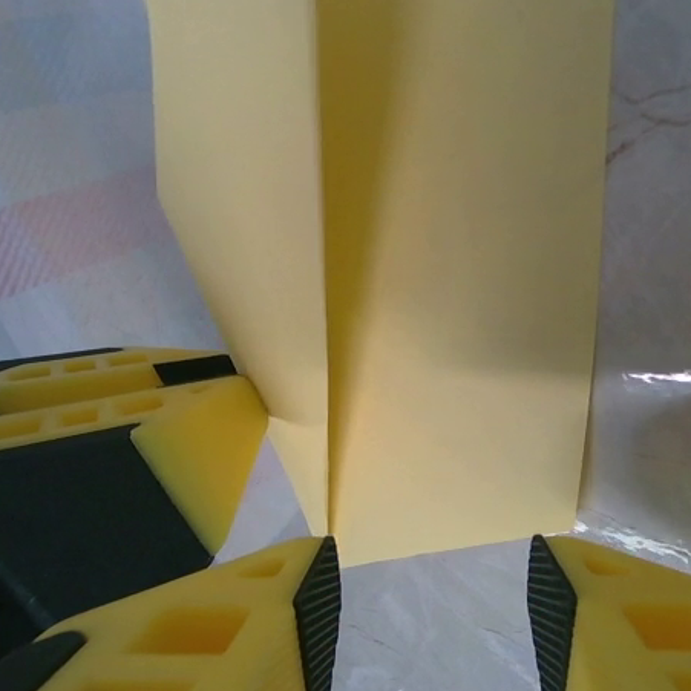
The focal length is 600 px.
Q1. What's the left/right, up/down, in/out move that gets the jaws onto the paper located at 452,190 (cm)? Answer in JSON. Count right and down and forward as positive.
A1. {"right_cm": 0.3, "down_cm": -5.2, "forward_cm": 2.5}

